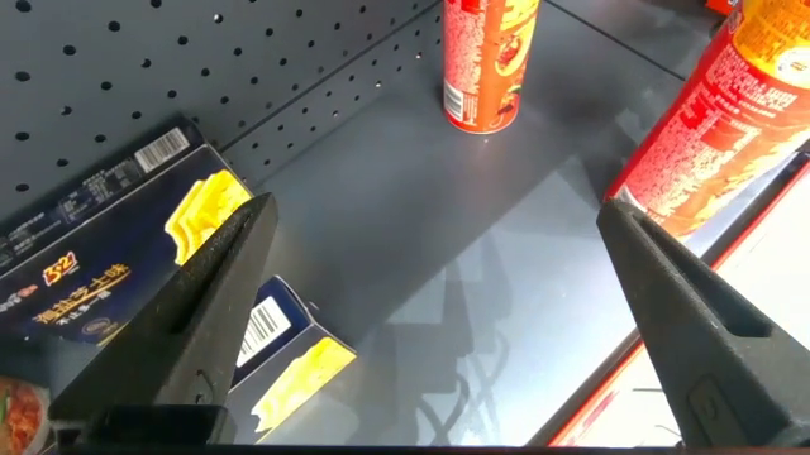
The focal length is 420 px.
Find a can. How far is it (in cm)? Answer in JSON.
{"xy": [487, 24], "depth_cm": 26.1}
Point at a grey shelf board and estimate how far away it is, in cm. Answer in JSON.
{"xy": [437, 245], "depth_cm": 32.0}
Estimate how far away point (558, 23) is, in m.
0.423
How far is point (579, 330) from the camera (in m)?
0.285
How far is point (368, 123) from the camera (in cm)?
37.5
